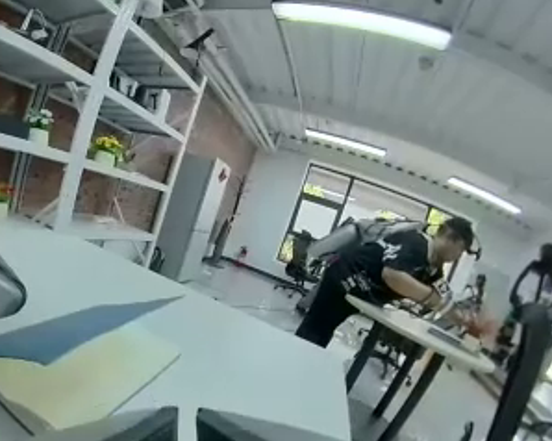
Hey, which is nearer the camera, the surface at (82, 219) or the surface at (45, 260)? The nearer one is the surface at (45, 260).
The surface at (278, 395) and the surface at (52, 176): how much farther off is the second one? About 134.1 centimeters.
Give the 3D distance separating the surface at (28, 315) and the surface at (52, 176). Somewhere around 199.6 centimeters.
